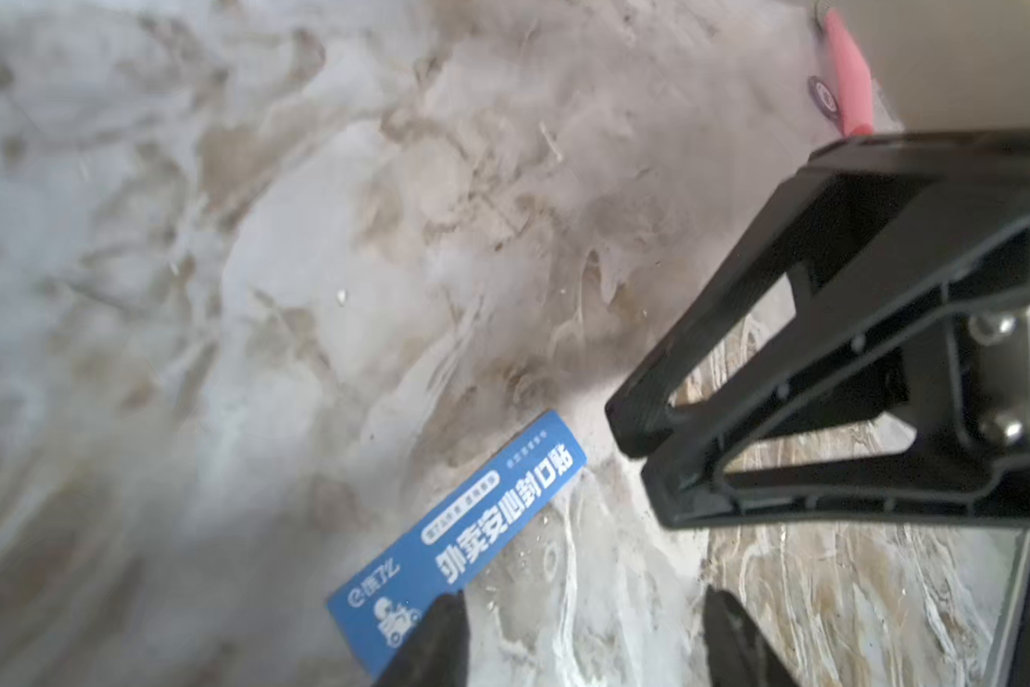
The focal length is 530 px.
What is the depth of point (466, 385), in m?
0.15
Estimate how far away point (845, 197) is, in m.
0.13
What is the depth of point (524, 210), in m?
0.19
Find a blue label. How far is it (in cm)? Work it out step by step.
Position in the image: (437, 557)
Endpoints: (431, 512), (485, 566)
Apparent size = sqrt((485 - 431)**2 + (566 - 512)**2) = 76 px
Real size ~ 2.0 cm
Distance = focal length * real size / apparent size = 530 * 2.0 / 76 = 13.9 cm
